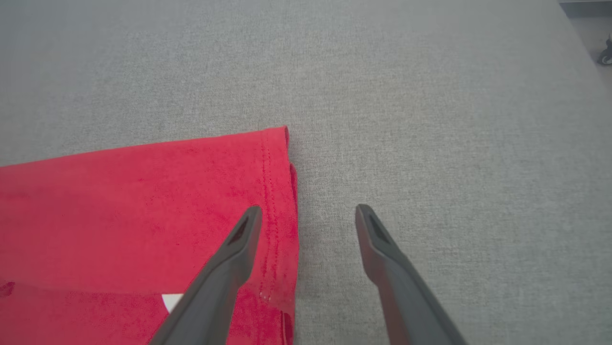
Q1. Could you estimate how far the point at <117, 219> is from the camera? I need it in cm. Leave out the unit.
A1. 14.9

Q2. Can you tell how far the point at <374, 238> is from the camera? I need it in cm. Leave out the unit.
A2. 8.4

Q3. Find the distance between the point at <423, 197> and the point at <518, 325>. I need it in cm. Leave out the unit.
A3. 8.5

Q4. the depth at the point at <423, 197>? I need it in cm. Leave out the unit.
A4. 14.6

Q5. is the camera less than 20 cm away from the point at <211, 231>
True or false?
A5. True.

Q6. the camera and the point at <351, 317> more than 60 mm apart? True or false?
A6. True.

